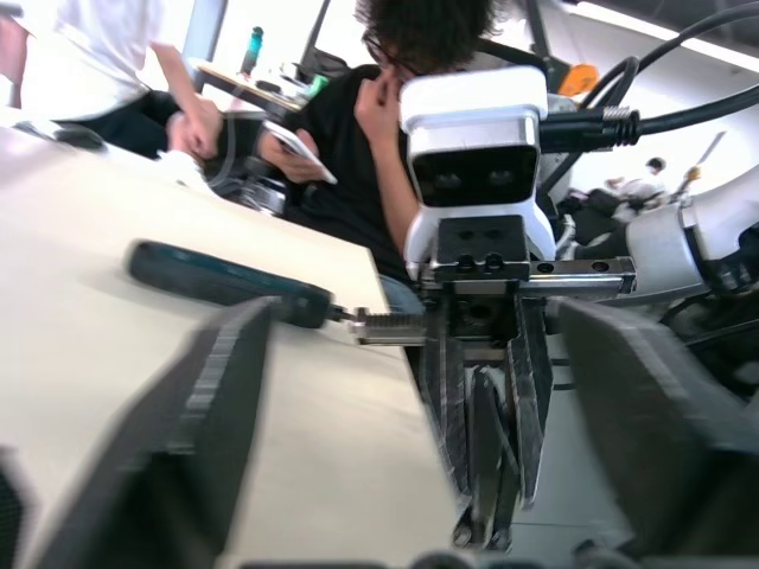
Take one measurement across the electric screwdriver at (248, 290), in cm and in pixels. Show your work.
True size ≈ 16.8 cm
Edge pixels: (129, 256), (330, 313)
Apparent size = √((330 - 129)² + (313 - 256)²) = 209 px
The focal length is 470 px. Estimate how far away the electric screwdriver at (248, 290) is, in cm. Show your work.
Distance from the camera = focal length × true size / apparent size = 470 × 16.8 / 209 = 37.8 cm
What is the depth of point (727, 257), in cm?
26.6
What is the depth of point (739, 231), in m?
0.262
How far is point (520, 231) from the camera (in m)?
0.176
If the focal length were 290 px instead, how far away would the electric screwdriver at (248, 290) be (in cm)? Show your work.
Distance from the camera = focal length × true size / apparent size = 290 × 16.8 / 209 = 23.3 cm
